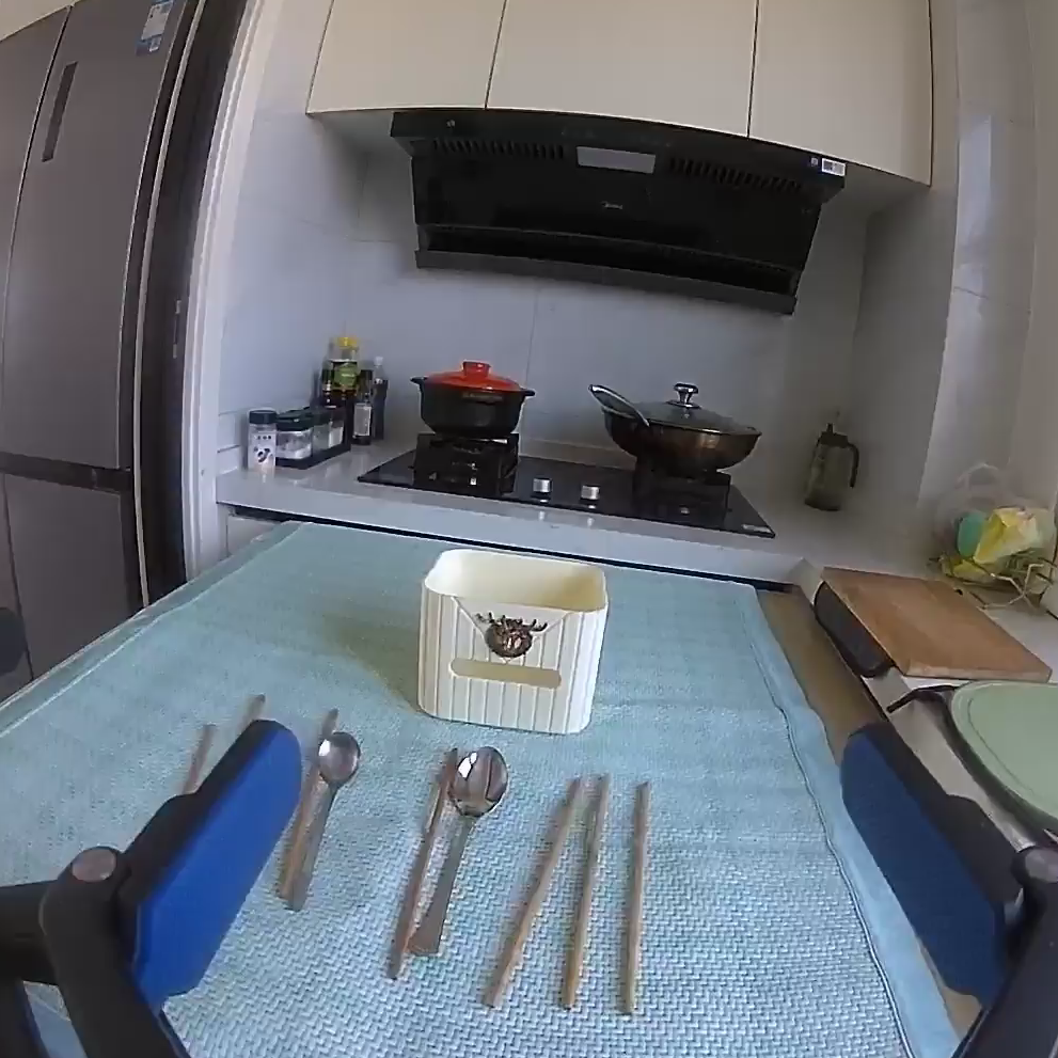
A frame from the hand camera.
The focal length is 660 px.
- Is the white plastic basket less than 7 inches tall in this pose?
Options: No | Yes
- Yes
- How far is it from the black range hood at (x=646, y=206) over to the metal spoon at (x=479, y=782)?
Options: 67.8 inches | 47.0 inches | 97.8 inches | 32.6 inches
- 47.0 inches
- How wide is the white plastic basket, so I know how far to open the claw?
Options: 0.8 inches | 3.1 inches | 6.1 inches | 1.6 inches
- 6.1 inches
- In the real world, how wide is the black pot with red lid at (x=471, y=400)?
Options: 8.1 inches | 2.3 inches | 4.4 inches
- 8.1 inches
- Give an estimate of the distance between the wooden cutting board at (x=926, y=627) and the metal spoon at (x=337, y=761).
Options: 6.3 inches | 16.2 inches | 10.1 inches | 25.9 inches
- 25.9 inches
